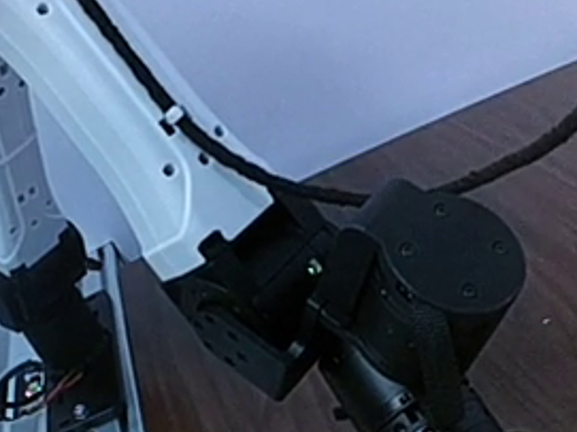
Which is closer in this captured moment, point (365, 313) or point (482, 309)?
point (482, 309)

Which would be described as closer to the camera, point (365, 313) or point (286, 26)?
point (365, 313)

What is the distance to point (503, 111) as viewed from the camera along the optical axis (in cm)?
77.0

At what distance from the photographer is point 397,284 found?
0.257 m

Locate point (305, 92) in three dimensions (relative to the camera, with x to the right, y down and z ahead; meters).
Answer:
(0.019, -0.138, 0.804)

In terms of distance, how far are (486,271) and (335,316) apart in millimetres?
72

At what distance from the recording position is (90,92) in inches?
12.06

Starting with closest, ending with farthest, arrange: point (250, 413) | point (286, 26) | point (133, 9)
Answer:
point (250, 413) → point (133, 9) → point (286, 26)

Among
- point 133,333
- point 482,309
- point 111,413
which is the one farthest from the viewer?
point 133,333

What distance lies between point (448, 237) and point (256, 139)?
55.7 centimetres

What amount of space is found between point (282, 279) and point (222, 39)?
49.0 cm

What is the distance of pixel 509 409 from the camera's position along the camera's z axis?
0.414 meters

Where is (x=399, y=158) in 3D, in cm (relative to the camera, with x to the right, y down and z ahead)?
(11.5, -6.1, 75.0)

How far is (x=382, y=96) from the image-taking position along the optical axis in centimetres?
83.3

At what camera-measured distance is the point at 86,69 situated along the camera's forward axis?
30.4 centimetres

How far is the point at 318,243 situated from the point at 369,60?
0.522 meters

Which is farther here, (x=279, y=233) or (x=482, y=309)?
(x=279, y=233)

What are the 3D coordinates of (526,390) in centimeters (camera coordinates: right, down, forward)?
(14.9, 10.5, 42.2)

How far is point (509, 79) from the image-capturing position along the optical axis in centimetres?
87.6

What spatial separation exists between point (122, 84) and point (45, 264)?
27.4 centimetres

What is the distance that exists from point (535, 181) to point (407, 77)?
10.27 inches

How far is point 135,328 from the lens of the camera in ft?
2.105

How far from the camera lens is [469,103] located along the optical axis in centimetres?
87.2
